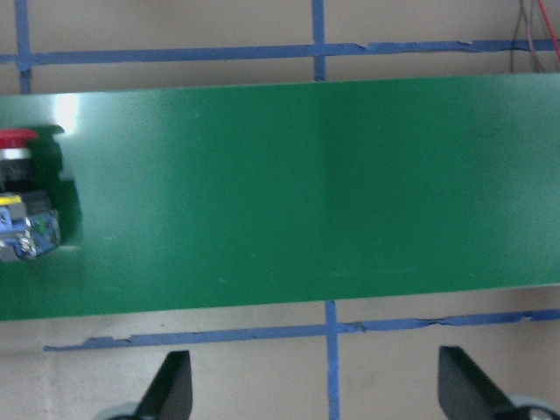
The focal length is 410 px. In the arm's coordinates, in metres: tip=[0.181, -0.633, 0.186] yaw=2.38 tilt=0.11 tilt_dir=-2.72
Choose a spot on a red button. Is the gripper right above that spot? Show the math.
Red button: at (12, 137)
Spot straight below the gripper: (292, 292)
Gap right in the picture: about -0.172 m
Gap up in the picture: about 0.105 m
Picture right, in the arm's axes = (cos(yaw), sin(yaw)) = (cos(2.38), sin(2.38)) = (-0.724, 0.690)
Picture up, in the arm's axes = (-sin(yaw), cos(yaw)) = (-0.690, -0.724)
Move = gap right * picture right + gap up * picture up = -0.172 * (-0.724, 0.690) + 0.105 * (-0.690, -0.724) = (0.052, -0.195) m
New position = tip + move = (0.181, -0.633) + (0.052, -0.195) = (0.233, -0.828) m
Distance to move = sqrt(0.052^2 + (-0.195)^2) = 0.202 m
Lined up (within 0.02 m)? 0.202 >= 0.02, so no
